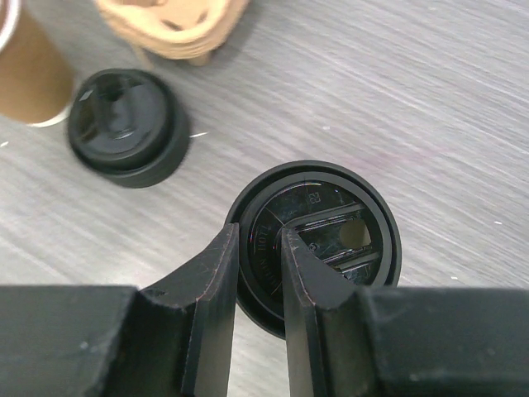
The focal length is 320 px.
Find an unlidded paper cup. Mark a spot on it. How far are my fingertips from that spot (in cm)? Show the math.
Where the fingertips would meet: pixel (259, 237), depth ≈ 14.9 cm
Unlidded paper cup: pixel (35, 74), depth ≈ 22.2 cm
Forward = object depth - fingertip depth = 22.2 - 14.9 = 7.3 cm
Right of the fingertips ≈ -15.6 cm
Down from the fingertips ≈ -10.4 cm
Distance = sqrt(forward^2 + right^2 + down^2) = sqrt(7.3^2 + (-15.6)^2 + (-10.4)^2) = 20.1 cm
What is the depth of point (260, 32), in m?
0.289
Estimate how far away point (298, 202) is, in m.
0.154
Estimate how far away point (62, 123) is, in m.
0.273
